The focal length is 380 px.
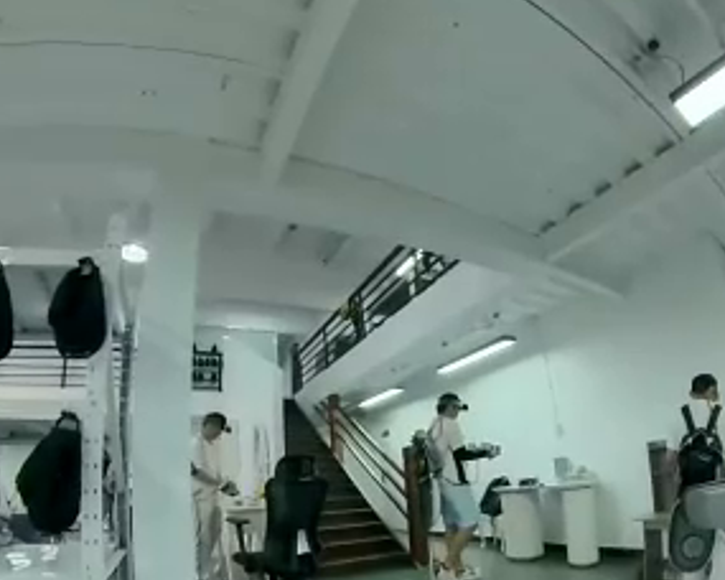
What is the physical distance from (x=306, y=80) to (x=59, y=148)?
114.5 cm

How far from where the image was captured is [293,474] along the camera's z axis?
2177mm

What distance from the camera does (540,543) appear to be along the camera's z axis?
301.3 centimetres

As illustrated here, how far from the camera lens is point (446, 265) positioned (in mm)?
4197

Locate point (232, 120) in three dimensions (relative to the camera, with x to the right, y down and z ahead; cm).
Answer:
(-59.5, -83.2, 182.2)

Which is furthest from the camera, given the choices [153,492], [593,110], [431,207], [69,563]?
[431,207]

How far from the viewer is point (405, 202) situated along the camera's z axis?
91.47 inches

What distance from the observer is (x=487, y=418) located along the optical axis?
4370mm

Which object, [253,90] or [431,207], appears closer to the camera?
[253,90]

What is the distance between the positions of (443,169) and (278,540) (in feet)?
7.975

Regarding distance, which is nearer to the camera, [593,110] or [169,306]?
[169,306]

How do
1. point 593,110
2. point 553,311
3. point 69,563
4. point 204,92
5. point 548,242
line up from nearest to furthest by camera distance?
point 69,563
point 204,92
point 593,110
point 548,242
point 553,311

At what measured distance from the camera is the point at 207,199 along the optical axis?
190.1 cm

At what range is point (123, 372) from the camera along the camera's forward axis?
1321mm

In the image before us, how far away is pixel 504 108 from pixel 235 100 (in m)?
1.247

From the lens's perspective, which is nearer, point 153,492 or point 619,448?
point 153,492

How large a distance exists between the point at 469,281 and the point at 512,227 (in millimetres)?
815

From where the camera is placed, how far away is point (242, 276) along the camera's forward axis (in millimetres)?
6834

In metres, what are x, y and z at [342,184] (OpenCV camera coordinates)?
(-0.105, -0.575, 2.156)

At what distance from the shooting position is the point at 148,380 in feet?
4.120

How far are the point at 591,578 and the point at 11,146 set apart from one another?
447.7cm

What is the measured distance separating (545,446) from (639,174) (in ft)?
8.960

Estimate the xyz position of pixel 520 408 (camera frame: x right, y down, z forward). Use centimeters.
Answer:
(179.0, 124.0, 402.0)
